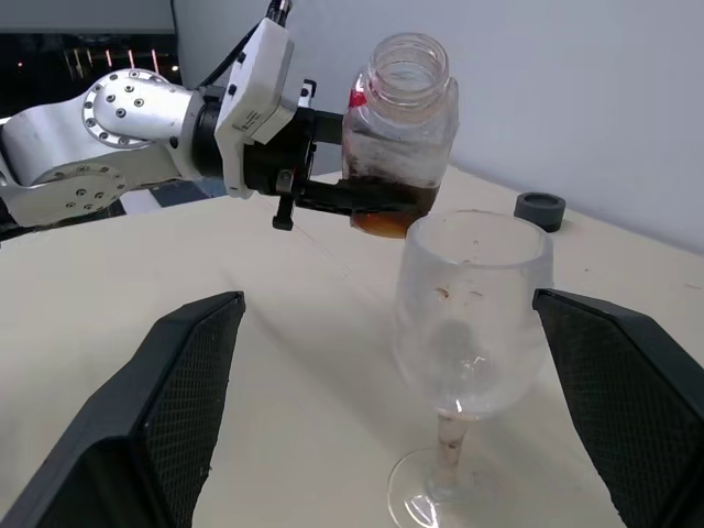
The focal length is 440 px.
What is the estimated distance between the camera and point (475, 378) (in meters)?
0.19

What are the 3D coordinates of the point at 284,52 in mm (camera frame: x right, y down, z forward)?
(-30, -104, 209)

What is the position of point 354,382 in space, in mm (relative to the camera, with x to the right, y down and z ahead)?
(7, 89, 339)

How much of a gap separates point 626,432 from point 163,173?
285 mm

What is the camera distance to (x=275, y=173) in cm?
26.6

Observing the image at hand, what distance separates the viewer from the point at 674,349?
6.8cm

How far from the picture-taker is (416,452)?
28.4cm

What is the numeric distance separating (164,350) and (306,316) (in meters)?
0.35

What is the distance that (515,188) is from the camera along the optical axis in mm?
743

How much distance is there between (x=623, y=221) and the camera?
612 mm

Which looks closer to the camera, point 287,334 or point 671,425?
point 671,425

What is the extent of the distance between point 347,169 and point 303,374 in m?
0.17

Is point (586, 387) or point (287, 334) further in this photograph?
point (287, 334)

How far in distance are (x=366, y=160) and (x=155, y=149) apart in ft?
0.43

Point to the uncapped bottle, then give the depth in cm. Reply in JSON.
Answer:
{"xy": [398, 131], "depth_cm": 23.3}

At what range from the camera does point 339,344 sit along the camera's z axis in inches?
14.94

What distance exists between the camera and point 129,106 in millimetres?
261

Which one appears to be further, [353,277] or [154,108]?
[353,277]
